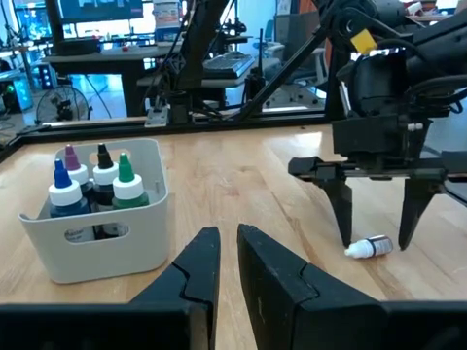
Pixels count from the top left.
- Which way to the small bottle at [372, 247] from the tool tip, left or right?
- right
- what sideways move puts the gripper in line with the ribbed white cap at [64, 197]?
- 5.0 in left
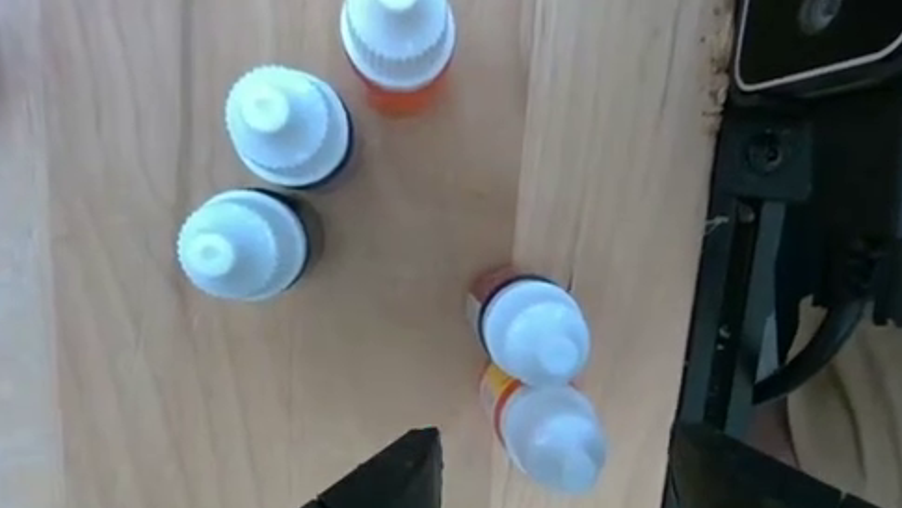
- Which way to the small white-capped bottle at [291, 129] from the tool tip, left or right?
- left
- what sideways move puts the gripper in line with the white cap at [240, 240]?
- 1.8 in left
